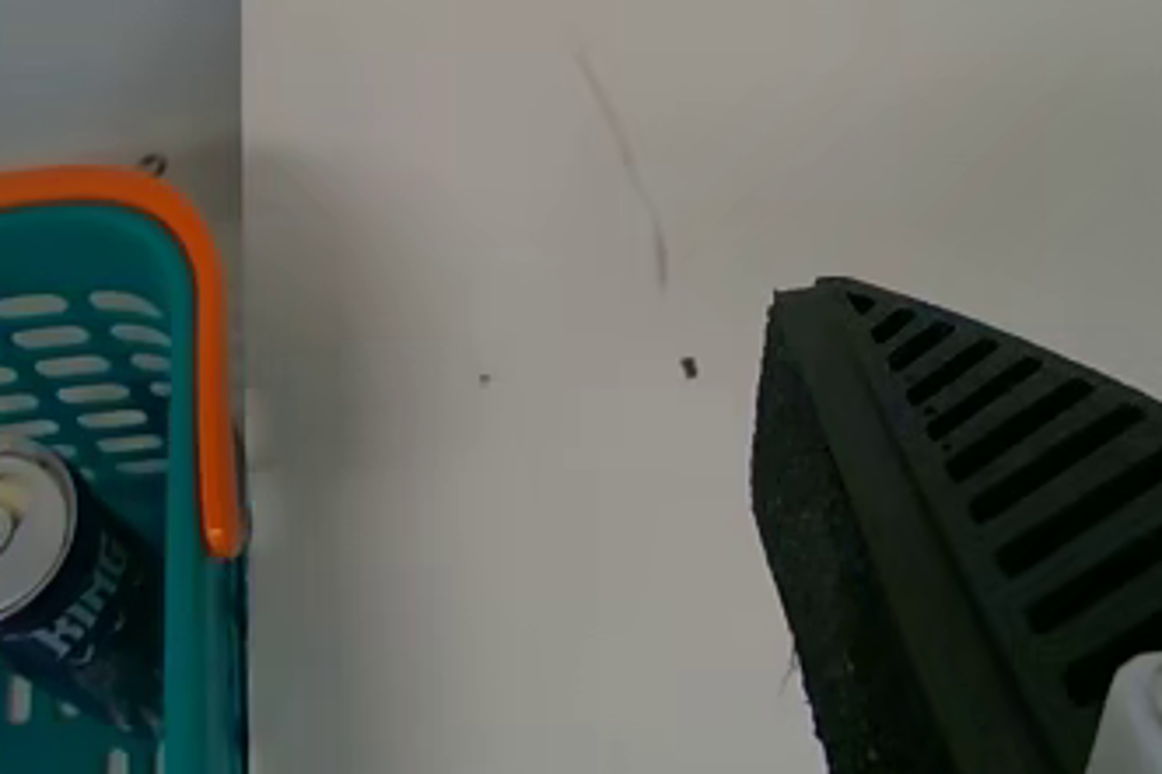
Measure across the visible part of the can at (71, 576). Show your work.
Physical size ~ 5.2 cm
Edge pixels: (19, 670), (108, 511)
Size in the image = sqrt((108 - 19)**2 + (670 - 511)**2) = 182 px
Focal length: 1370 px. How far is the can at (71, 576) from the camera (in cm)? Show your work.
Depth = focal length * physical size / size in the image = 1370 * 5.2 / 182 = 39.1 cm
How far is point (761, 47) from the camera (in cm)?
43.6
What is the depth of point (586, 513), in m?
0.369
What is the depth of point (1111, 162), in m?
0.397
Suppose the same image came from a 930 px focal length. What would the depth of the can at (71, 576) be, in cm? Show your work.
Depth = focal length * physical size / size in the image = 930 * 5.2 / 182 = 26.6 cm
